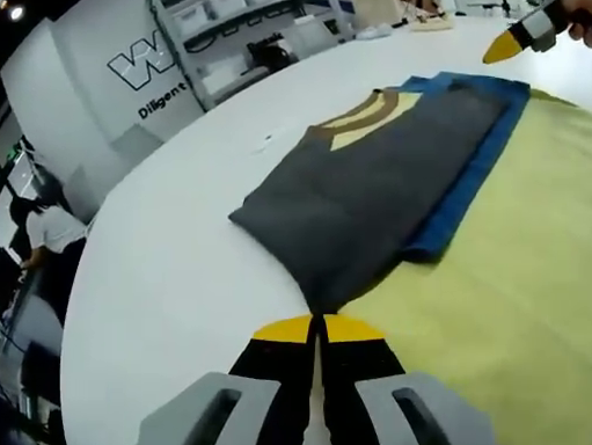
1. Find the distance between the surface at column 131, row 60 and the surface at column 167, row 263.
about 2463 millimeters
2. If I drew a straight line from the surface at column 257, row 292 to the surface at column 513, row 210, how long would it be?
about 172 millimeters
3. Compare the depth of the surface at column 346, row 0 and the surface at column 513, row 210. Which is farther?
the surface at column 346, row 0
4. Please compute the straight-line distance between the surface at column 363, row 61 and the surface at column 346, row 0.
about 2771 millimeters
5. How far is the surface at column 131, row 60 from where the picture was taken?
about 1530 millimeters
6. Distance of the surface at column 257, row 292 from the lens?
about 155 millimeters
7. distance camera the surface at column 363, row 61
about 475 millimeters
